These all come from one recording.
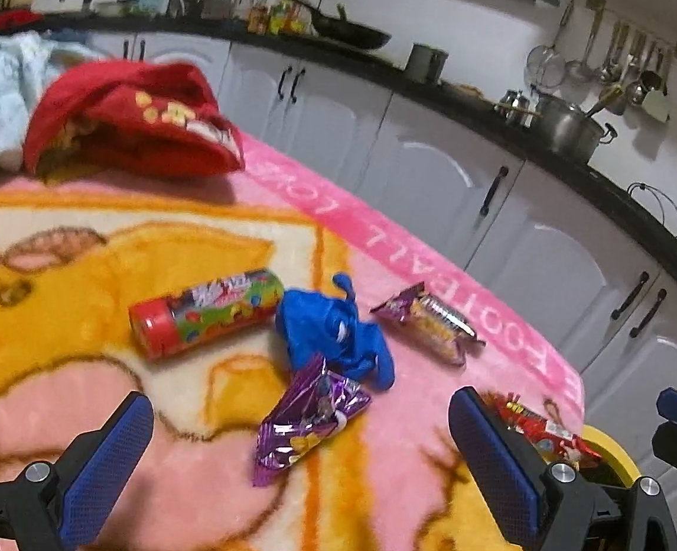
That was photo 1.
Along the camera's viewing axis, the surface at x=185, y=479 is 12.9 centimeters out.
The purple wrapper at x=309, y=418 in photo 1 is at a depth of 15.5 centimeters.
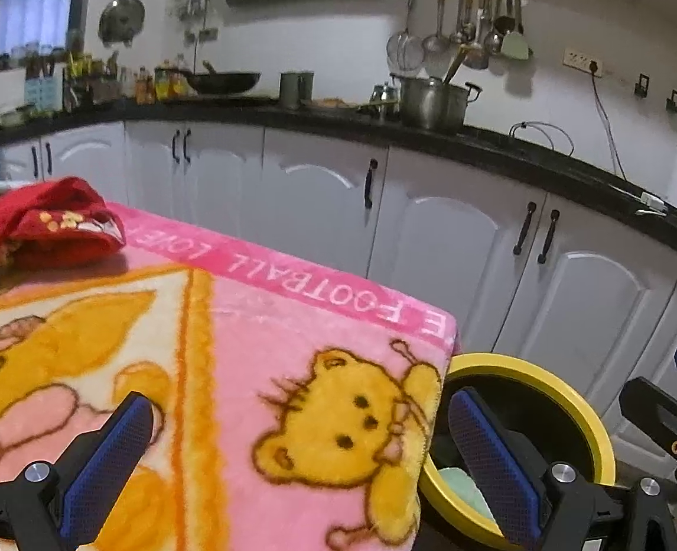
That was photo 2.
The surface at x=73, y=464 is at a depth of 5.9 centimeters.
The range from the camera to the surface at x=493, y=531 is 22.5 centimeters.
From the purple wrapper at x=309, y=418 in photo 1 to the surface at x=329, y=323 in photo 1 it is 5.8 centimeters.
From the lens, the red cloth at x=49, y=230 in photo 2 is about 33.4 centimeters away.
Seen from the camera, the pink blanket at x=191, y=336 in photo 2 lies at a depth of 32.8 centimeters.
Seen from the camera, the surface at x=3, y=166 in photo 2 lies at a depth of 88.0 centimeters.
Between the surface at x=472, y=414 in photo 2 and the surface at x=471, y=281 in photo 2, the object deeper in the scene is the surface at x=471, y=281 in photo 2.
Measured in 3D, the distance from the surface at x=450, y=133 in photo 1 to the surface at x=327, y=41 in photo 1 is 67.2 centimeters.
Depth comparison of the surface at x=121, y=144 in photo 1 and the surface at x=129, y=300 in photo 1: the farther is the surface at x=121, y=144 in photo 1.
